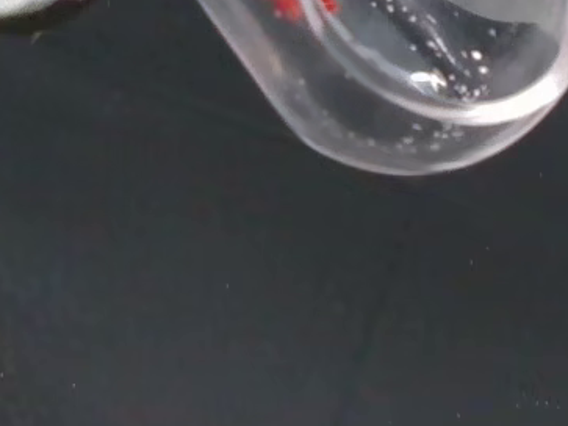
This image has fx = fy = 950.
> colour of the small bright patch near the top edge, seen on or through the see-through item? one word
Red
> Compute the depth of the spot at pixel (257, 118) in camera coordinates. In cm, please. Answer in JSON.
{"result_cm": 60.2}
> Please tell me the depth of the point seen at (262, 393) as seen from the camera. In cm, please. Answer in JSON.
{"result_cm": 41.8}
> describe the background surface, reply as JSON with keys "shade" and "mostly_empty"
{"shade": "dark", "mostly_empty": true}
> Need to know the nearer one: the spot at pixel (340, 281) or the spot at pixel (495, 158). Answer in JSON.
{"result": "spot at pixel (340, 281)"}
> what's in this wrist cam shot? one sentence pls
A clear, rounded piece of plastic or glass with small droplets or bubbles and a bit of red on it pokes in from the top over a dark surface, with part of a pale object in the top left corner.
